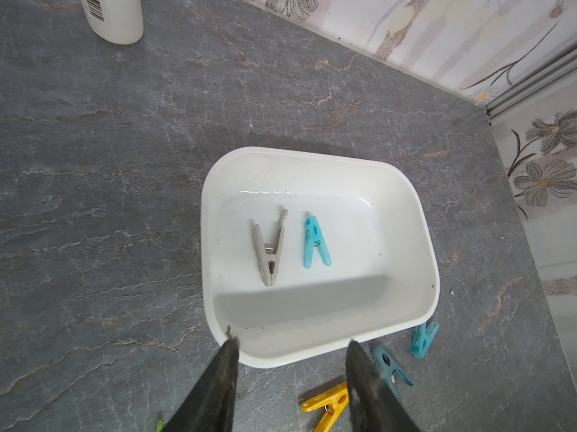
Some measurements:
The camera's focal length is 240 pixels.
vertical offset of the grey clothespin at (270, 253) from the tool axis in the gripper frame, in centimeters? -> Down by 5.7 centimeters.
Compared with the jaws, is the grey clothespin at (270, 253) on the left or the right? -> Left.
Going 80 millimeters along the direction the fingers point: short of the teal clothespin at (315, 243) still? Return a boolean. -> True
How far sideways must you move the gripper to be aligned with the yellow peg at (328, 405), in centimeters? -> Right by 3.7 centimeters.
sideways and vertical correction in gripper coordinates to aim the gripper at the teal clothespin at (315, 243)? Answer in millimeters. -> Right by 30 millimeters; down by 65 millimeters.
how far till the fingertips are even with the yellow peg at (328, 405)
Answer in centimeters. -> 6.8 centimeters.
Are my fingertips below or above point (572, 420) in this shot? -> Above.
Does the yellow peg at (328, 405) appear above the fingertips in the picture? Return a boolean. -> False.
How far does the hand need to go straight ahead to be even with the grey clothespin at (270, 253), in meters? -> 0.141 meters.
